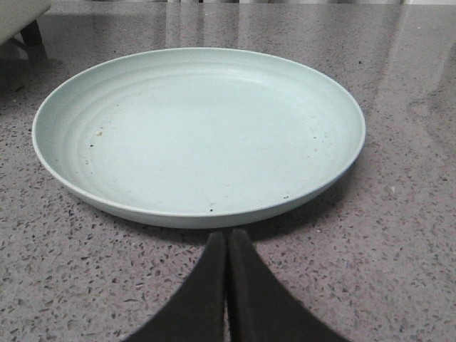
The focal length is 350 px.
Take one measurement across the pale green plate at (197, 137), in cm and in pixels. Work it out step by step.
Actual span ~ 18.2 cm
Edge pixels: (33, 137), (363, 137)
Span in pixels = 363 - 33 = 330 px
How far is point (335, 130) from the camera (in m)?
0.236
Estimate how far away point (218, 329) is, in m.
0.064
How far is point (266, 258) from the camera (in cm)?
16.4
